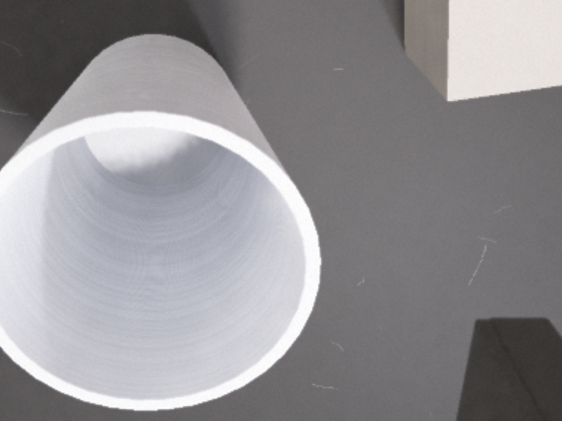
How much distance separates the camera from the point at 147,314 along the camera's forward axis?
0.209 meters

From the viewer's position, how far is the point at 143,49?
215mm

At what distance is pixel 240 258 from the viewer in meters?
0.213

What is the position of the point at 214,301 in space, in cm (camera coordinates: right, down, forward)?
(-1.8, 2.5, 20.8)

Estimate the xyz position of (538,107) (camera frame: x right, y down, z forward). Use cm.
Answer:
(8.6, -3.4, 26.9)

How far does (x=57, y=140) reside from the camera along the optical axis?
0.150 meters

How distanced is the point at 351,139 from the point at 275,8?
5.2cm

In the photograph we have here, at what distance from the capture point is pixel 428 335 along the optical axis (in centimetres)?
31.1

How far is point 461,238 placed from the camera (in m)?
0.291

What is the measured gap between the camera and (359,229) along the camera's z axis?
0.931ft

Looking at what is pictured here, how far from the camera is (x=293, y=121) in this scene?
261 millimetres
